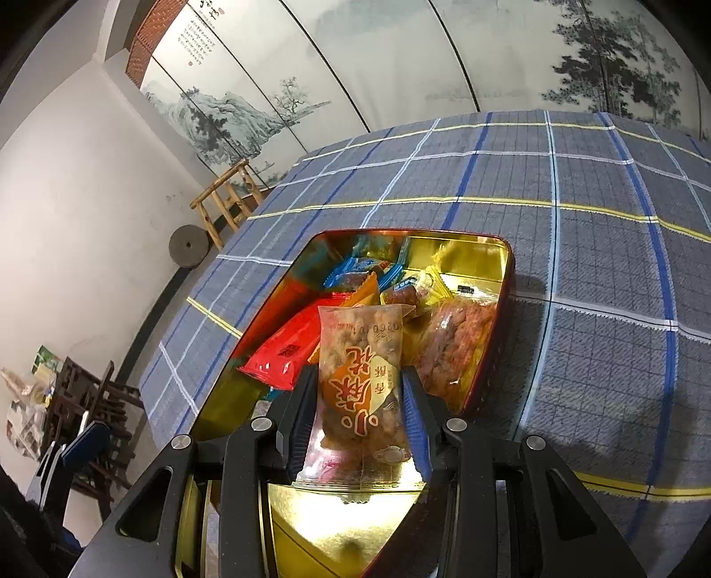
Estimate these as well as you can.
<question>Need depth of the packet at 361,383 from the camera. No need to be exact. Reply in plain English.</question>
<answer>Along the camera's viewing axis, the packet at 361,383 is 0.11 m out.</answer>
<question>Please give distance of the packet at 361,383 from the tin at 504,285. No need to be exact. Reply in plain English.</question>
<answer>Measured in 3D, the distance from the packet at 361,383 to the tin at 504,285 is 0.09 m.</answer>
<question>Which is nearest the camera out of the tin at 504,285 and pixel 274,491? Reply in plain English.</question>
<answer>Between the tin at 504,285 and pixel 274,491, the lens is nearest to the tin at 504,285.</answer>
<question>What's the camera depth reading for pixel 354,171? No need to be exact. Reply in plain English.</question>
<answer>By my estimate, pixel 354,171 is 0.43 m from the camera.</answer>
<question>How much distance lies between pixel 354,171 and pixel 167,130, point to point? No need to be exact. Reply in plain English.</question>
<answer>The estimated distance from pixel 167,130 to pixel 354,171 is 3.07 m.</answer>
<question>Tell me: pixel 435,401 or pixel 167,130, which is nearer the camera? Reply in plain English.</question>
<answer>Looking at pixel 435,401 and pixel 167,130, the camera sits closer to pixel 435,401.</answer>
<question>Camera-to-pixel 338,137 range? No need to be exact. Reply in plain English.</question>
<answer>The camera sees pixel 338,137 at a depth of 1.16 m.</answer>
